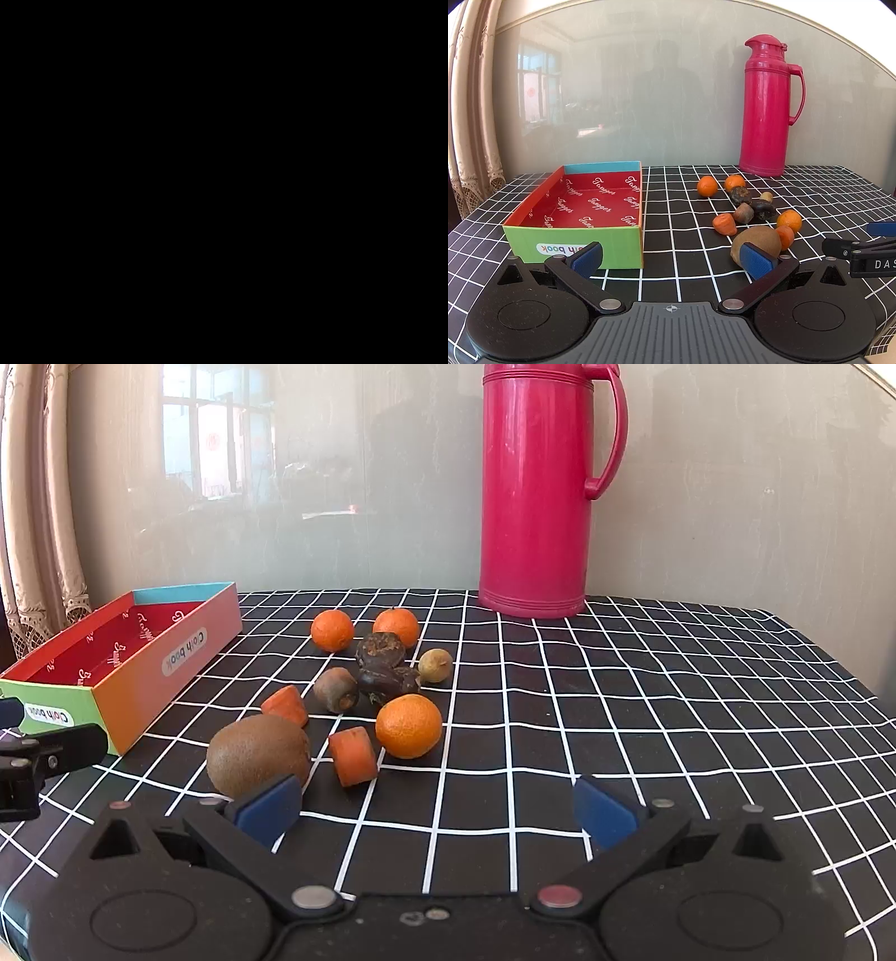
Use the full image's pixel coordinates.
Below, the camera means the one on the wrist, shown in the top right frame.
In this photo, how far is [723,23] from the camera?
44.2 centimetres

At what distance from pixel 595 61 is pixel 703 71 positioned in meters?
0.304

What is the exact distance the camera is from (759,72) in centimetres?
41.8

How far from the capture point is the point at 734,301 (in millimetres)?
62

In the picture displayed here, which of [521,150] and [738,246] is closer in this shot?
[738,246]

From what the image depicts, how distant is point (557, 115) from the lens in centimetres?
52.0

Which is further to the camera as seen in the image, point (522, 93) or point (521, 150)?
point (521, 150)

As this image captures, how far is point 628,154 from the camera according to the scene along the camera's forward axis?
1.921 feet

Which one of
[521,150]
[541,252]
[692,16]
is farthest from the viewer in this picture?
[521,150]

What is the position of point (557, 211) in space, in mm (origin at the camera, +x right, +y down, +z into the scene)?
(-200, 31, 327)

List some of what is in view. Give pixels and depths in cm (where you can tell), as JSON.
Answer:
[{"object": "kiwi", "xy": [755, 244]}, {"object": "box", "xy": [573, 223]}, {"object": "checked tablecloth", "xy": [672, 232], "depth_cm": 28.9}]

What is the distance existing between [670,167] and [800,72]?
43.8cm

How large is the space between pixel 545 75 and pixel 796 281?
2.299ft

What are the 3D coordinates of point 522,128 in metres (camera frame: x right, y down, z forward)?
(-0.474, -0.208, 0.517)

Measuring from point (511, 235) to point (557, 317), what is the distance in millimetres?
198

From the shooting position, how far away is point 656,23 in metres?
0.437

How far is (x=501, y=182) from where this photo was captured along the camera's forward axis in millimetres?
514

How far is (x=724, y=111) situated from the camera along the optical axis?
0.553 meters
